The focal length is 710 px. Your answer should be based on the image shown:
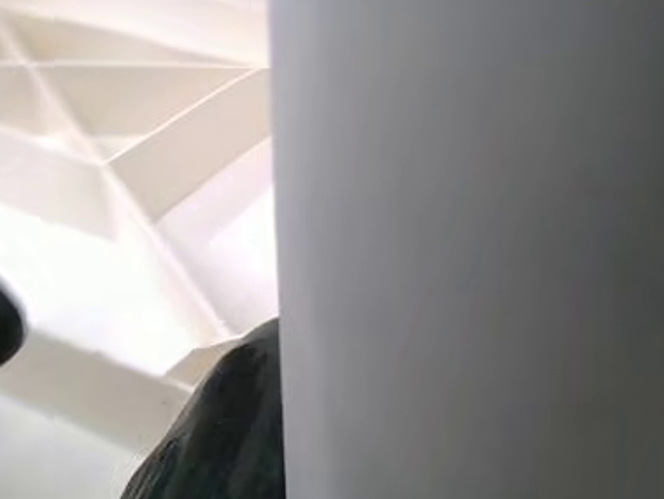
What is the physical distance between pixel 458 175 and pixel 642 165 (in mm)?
12

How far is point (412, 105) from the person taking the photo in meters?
0.048

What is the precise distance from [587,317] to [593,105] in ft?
0.050

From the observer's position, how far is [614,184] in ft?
0.146

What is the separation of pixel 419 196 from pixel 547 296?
1.2 cm

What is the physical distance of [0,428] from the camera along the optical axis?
19.4 centimetres

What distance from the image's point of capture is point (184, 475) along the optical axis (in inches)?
2.42

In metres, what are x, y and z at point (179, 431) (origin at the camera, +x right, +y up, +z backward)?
(-0.014, -0.017, -0.068)

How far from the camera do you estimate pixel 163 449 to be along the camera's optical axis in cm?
6.7

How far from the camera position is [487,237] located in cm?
4.9

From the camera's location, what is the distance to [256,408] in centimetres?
6.7

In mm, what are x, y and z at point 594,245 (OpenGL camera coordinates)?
(18, 0, -47)

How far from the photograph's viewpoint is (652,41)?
1.60 inches

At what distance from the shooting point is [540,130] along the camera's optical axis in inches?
1.76

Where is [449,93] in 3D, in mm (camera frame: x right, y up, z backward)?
(8, 10, -47)
